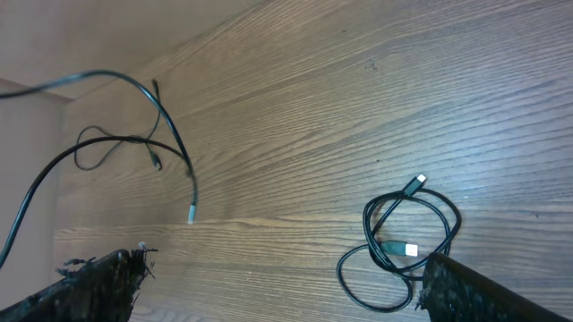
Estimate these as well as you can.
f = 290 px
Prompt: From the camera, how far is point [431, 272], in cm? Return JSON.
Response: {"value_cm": 9.1}

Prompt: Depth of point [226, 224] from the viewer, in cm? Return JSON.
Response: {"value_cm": 49.0}

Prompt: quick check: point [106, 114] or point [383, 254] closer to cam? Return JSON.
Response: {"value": "point [383, 254]"}

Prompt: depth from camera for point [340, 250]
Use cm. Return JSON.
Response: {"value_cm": 38.3}

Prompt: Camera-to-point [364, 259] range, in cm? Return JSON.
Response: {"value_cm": 36.5}

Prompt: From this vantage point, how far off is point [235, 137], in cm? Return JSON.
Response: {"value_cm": 50.4}

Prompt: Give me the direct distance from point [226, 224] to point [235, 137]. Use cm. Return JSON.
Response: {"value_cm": 14.9}

